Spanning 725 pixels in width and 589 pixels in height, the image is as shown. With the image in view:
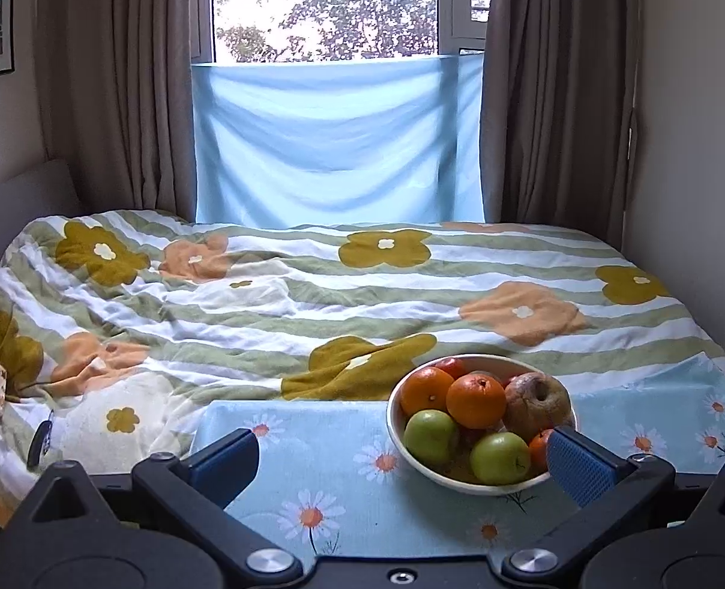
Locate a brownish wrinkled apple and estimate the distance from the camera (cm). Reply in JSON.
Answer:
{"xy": [537, 405], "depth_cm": 39.9}

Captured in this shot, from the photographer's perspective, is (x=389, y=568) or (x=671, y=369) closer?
(x=389, y=568)

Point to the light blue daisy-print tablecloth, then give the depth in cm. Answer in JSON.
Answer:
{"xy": [320, 479], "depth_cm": 41.6}

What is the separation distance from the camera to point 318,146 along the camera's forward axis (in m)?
1.66

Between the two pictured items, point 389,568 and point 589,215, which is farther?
point 589,215

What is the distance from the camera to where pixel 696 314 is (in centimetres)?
106.0

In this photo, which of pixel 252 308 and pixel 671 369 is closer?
pixel 671 369

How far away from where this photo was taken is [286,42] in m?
1.50

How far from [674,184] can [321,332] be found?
116.4 cm

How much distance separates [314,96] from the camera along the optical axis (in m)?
1.57

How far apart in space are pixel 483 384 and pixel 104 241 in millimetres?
1280

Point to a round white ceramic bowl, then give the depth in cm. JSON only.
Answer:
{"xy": [410, 458], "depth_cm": 38.8}

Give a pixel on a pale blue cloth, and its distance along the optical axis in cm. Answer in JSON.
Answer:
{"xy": [338, 155], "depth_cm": 167.0}

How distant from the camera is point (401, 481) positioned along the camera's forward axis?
0.41 m

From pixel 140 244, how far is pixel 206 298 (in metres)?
0.45

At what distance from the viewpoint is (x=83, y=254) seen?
1.13m

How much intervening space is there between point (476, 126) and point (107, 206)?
4.776ft

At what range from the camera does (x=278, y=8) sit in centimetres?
143.9

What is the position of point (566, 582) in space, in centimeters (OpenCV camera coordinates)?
(3.1, 4.5, 5.4)

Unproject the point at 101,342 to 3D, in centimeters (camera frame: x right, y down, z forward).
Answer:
(-65.3, 10.5, 97.6)

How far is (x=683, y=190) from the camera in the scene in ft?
3.57

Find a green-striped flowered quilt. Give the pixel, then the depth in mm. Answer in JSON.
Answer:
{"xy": [320, 299], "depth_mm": 1104}
